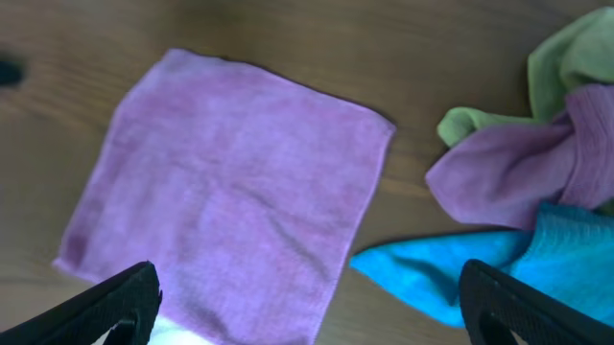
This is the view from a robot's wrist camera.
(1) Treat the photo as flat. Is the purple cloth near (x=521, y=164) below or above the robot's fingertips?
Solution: In the photo, the purple cloth near (x=521, y=164) is above the robot's fingertips.
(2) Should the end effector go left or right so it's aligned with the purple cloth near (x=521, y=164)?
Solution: It's right for the purple cloth near (x=521, y=164).
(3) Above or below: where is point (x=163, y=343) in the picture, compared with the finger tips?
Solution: In the picture, point (x=163, y=343) is below the finger tips.
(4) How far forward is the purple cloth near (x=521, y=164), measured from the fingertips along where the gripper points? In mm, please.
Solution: About 195 mm.
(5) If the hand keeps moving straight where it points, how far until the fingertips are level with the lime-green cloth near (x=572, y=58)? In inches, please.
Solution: Around 10.1 in to go.
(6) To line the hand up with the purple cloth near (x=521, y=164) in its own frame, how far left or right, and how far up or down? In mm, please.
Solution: To center the purple cloth near (x=521, y=164) on the tool axis, the gripper moves 202 mm right and 43 mm down.
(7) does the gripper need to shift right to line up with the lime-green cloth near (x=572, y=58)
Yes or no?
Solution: yes
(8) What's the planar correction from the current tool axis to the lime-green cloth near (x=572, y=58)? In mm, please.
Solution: The gripper should go 266 mm right and 45 mm up.
